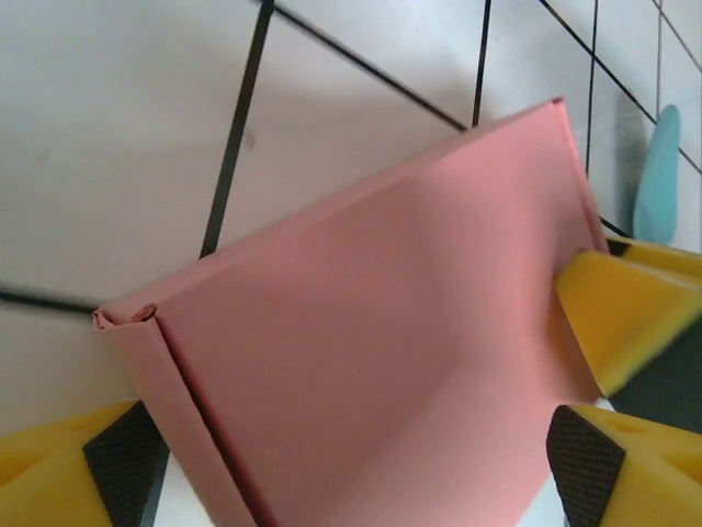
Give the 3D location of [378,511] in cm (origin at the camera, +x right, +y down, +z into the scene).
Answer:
(0.7, 5.7, 10.0)

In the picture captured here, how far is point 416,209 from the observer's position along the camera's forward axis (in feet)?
0.355

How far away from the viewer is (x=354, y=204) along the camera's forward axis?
99 mm

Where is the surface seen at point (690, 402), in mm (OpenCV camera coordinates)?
(83, 33, 104)

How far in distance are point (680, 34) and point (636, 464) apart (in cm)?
43.8

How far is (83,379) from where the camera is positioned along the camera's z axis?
0.098 meters

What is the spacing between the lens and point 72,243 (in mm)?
98

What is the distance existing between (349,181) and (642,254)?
0.115 m

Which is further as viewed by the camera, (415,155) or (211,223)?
(415,155)

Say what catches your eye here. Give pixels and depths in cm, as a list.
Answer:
- box [373,351]: 10.0 cm

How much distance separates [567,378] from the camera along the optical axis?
0.143 meters

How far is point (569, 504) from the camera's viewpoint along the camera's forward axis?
8.7 cm

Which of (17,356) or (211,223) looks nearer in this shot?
(17,356)

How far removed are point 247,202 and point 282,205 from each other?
0.011 m

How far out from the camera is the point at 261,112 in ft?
0.421

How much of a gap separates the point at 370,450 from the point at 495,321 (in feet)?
0.170

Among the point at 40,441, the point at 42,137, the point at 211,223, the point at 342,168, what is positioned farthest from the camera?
the point at 342,168

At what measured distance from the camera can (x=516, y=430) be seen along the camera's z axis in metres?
0.127
